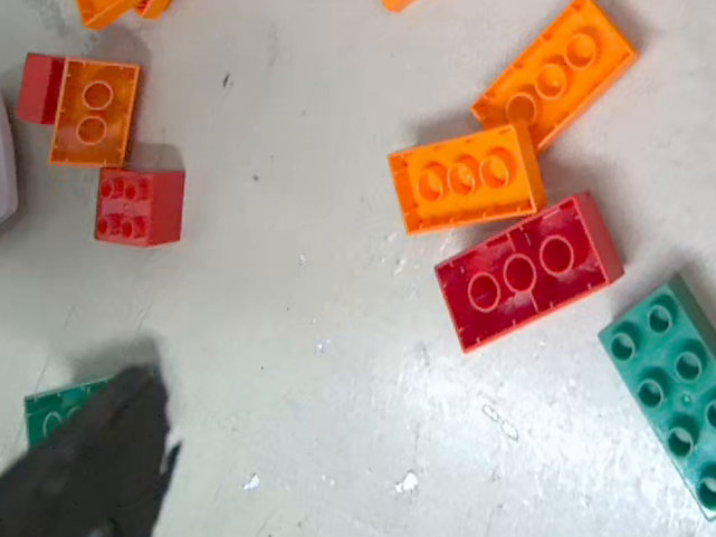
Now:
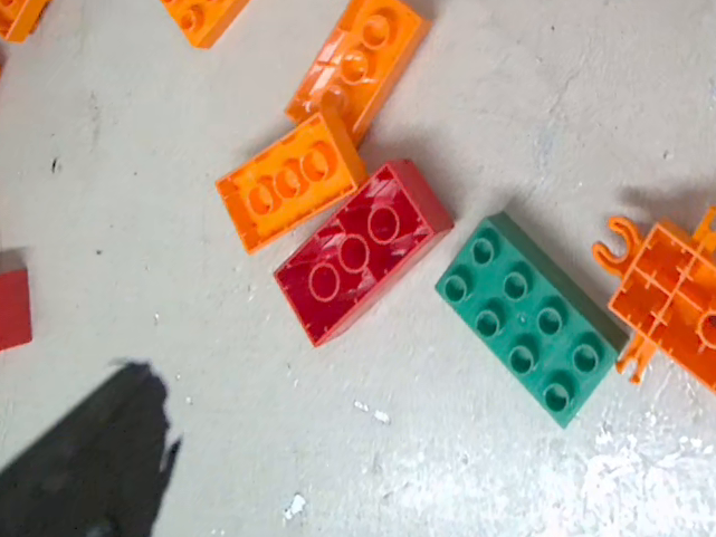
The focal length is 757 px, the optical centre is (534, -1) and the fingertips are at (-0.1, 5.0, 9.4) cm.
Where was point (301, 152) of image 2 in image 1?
[480, 153]
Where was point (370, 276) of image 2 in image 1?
[533, 301]
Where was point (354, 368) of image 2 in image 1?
[490, 375]
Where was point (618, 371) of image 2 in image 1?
out of view
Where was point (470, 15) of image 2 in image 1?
[682, 59]
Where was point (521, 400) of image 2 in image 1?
[660, 470]
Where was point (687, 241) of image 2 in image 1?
out of view
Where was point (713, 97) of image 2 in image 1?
out of view
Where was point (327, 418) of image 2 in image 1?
[454, 412]
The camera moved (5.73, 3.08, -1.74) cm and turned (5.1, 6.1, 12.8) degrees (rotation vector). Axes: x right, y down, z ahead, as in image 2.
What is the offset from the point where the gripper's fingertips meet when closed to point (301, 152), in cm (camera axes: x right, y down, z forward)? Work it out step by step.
In image 1: (480, 153)
Lens distortion: small
Without the rotation = (480, 153) rotated by (-5.1, -6.1, -12.8) degrees = (441, 244)
Disparity in x = 441 - 301 = 140 px
Pixels from centre = 441 - 534 = -93 px
Depth = (focal length × move right - pixels from centre × move ahead) / disparity = (757 × 5.73 - (-93) × (-1.74)) / 140 = (4337.61 - 161.82) / 140 = 4175.79 / 140 = 29.8 cm
Right of the camera ≈ -9.2 cm
Down from the camera ≈ 5.7 cm
From the fingertips = (right, down, depth) - fingertips = (-9.2, 5.7, 29.8) - (-0.1, 5.0, 9.4) = (-9.1, 0.7, 20.4) cm
Would the fingertips close on that exact spot? no
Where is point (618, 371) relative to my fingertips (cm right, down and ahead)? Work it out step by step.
In image 1: out of view, so can't triangulate
Estimated depth ≈ 24.7 cm
Right of the camera ≈ 2.8 cm
Down from the camera ≈ 11.4 cm
From the fingertips = (right, down, depth) - fingertips = (2.8, 11.4, 24.7) - (-0.1, 5.0, 9.4) = (2.9, 6.4, 15.3) cm
Would the fingertips close on that exact spot? no
